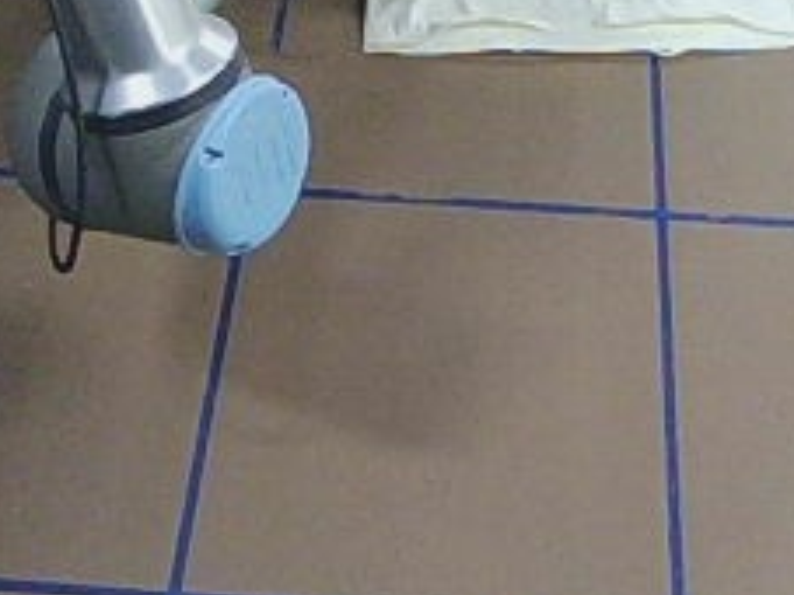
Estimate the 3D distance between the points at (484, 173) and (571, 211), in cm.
9.4
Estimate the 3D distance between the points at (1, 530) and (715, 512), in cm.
58.3
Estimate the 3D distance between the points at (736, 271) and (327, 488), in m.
0.427
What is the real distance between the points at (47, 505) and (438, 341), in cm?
35.9
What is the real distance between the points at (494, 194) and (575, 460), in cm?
28.6
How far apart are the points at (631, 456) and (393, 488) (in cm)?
20.2
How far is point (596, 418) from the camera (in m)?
1.108
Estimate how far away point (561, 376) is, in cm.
113.3
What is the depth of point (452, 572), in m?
1.032
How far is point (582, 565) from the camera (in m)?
1.035
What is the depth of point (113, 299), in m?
1.178
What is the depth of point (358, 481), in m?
1.075
